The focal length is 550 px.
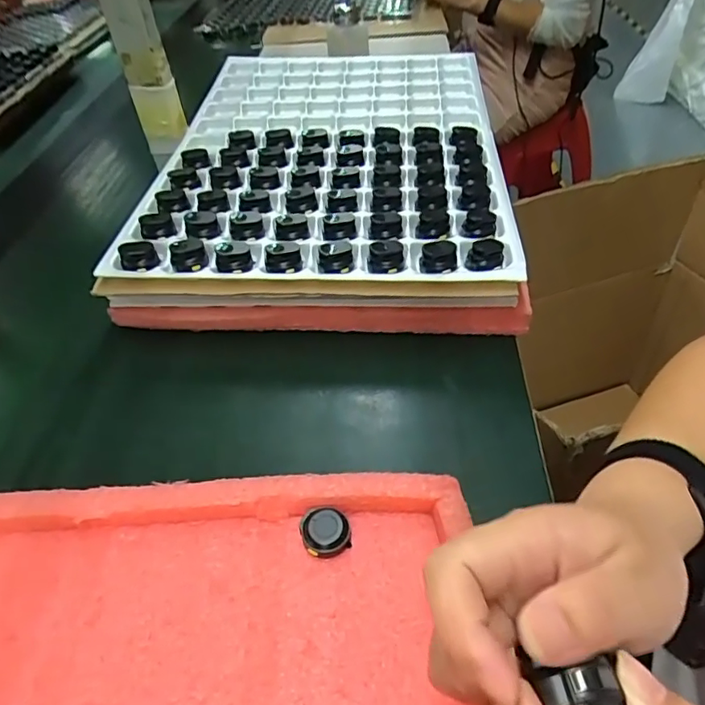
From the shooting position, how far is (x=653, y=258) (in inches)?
37.71

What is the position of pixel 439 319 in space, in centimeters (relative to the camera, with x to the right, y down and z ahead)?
(7.5, -2.8, 47.5)

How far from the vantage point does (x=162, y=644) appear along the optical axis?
0.302m

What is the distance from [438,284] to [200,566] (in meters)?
0.265

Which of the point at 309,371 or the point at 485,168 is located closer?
the point at 309,371

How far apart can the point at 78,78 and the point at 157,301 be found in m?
0.940

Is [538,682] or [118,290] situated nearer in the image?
[538,682]

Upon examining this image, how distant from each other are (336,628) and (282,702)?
0.144ft

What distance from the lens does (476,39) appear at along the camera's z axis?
1.338 metres

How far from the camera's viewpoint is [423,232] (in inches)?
18.74

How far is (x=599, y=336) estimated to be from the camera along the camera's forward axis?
3.570 ft

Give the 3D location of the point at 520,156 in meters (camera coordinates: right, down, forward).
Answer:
(0.431, -0.503, 1.409)

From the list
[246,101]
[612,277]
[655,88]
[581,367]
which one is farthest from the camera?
[655,88]

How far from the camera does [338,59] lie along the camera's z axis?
76.6cm

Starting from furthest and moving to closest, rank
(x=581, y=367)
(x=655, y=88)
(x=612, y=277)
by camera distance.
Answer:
(x=655, y=88)
(x=581, y=367)
(x=612, y=277)

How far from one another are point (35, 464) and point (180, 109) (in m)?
0.438

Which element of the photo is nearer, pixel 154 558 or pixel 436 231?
pixel 154 558

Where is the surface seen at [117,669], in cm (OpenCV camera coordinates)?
(-12.5, 17.0, 29.3)

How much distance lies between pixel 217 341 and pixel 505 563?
0.370 m

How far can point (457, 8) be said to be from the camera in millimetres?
1247

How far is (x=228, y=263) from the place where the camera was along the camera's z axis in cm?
45.8

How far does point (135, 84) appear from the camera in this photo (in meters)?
0.615

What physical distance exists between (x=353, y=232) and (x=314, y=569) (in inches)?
11.31
